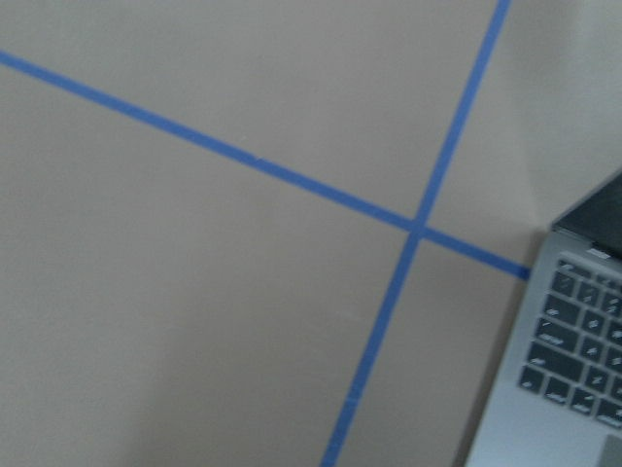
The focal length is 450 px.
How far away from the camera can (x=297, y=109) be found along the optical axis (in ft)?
1.170

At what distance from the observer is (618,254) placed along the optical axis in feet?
1.109

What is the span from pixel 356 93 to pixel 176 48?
0.489ft

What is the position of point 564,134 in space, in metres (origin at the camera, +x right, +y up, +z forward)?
(0.200, 0.079, 0.356)

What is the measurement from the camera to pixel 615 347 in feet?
1.076

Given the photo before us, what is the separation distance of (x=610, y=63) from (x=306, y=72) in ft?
0.813

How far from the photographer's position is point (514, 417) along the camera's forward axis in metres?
0.321

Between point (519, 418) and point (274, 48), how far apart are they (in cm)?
33.6

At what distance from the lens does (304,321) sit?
0.334 metres

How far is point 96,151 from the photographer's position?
350mm

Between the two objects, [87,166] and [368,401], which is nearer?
[368,401]

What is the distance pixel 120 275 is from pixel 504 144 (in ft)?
1.026

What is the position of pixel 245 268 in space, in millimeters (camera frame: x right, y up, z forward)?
(-49, -25, 339)

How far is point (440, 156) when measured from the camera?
0.353 metres

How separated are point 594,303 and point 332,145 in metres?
0.228

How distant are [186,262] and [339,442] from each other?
17.2cm

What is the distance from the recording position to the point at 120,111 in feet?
1.164

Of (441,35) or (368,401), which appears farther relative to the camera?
(441,35)

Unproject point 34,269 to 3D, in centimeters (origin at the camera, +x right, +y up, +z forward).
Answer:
(-20.8, -2.5, 33.8)

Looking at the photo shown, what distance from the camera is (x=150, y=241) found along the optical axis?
1.119 feet
